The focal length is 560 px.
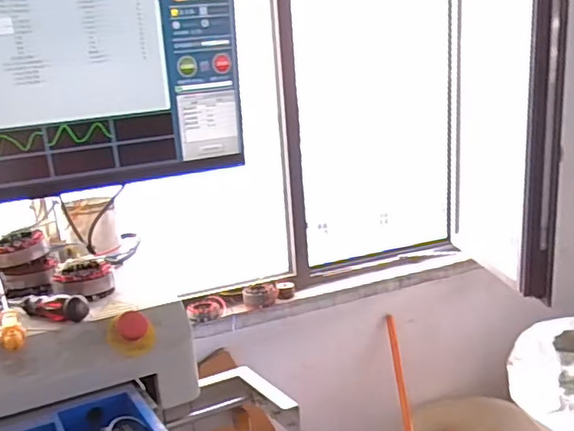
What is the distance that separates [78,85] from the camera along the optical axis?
759mm

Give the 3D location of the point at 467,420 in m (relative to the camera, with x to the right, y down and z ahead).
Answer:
(0.582, 0.668, 1.842)

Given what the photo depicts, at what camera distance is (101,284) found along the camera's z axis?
76.5cm

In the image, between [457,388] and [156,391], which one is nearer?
[156,391]

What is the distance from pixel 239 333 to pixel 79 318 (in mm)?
903

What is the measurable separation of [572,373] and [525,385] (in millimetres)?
123

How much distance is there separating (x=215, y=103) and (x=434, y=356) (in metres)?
1.289

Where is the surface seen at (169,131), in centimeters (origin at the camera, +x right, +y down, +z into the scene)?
(-17.5, -12.2, 83.6)

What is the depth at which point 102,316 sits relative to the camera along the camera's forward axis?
686mm

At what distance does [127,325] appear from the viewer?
65.2 centimetres

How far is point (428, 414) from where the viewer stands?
1.877m

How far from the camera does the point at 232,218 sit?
1629 millimetres

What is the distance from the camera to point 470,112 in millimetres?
1753

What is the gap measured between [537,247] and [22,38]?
1.150 metres

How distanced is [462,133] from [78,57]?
1.303 m

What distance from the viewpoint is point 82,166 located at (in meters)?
0.789

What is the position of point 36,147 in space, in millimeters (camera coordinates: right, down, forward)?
(-345, -93, 758)

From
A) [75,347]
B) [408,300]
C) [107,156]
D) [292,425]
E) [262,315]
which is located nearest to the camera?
[75,347]

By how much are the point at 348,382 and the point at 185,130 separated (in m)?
1.151

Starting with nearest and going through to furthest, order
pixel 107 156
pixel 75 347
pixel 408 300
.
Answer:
1. pixel 75 347
2. pixel 107 156
3. pixel 408 300

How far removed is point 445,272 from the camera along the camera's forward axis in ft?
5.832

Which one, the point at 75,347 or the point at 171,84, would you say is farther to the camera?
the point at 171,84

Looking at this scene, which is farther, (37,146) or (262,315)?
(262,315)
